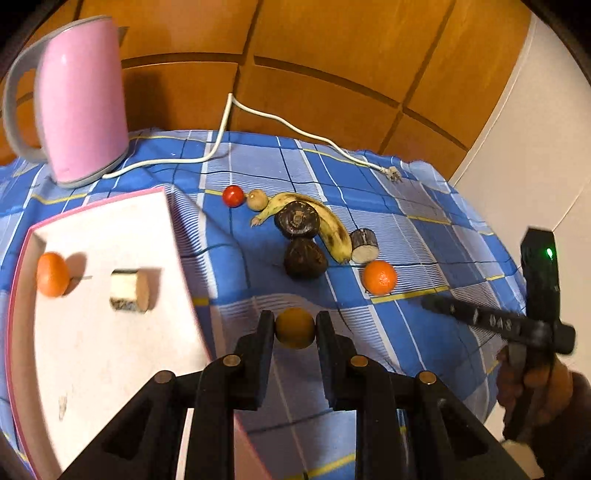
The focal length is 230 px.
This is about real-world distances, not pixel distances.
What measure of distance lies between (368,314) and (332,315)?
0.043 metres

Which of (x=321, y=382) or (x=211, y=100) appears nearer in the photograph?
(x=321, y=382)

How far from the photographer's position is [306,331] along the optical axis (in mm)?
114

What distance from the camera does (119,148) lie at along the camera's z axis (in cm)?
22.8

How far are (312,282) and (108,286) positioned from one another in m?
0.197

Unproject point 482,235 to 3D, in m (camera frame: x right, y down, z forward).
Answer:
(0.554, -0.066, 0.498)

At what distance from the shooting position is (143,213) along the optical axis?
201mm

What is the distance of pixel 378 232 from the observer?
321mm

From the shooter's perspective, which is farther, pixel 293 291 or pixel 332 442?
pixel 293 291

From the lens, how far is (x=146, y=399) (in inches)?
2.06

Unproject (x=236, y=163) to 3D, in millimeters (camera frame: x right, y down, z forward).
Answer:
(-88, -144, 318)

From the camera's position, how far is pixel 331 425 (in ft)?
0.453

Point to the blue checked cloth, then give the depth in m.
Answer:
(424, 236), 0.356 m

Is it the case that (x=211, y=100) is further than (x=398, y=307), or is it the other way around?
(x=211, y=100)

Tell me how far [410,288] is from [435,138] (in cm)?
54.6

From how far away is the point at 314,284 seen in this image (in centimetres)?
22.5

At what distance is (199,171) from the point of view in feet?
0.927

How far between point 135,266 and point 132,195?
0.077m
